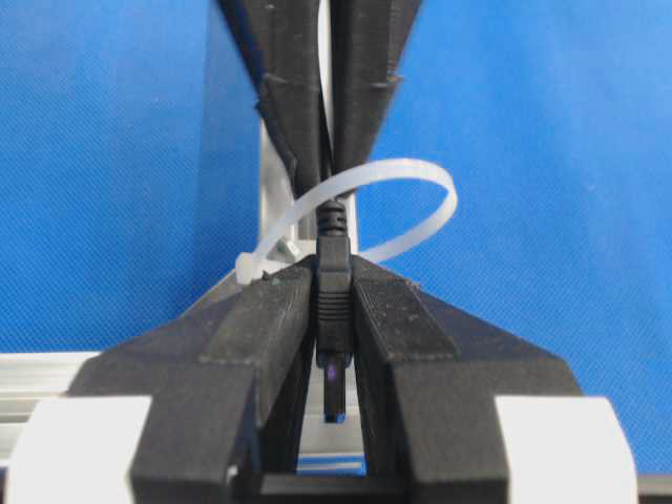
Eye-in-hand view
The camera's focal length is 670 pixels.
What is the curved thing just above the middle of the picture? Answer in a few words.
A translucent white strip or tube
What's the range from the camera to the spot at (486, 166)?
about 24.6 cm
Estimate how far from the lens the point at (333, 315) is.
about 13.5 cm
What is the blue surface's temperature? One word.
Unknown
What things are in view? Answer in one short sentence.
Black gripper fingers with white tips, a small dark rod-like part, a curved white strip, another black gripper-like part, and pale metal rails on a blue surface.
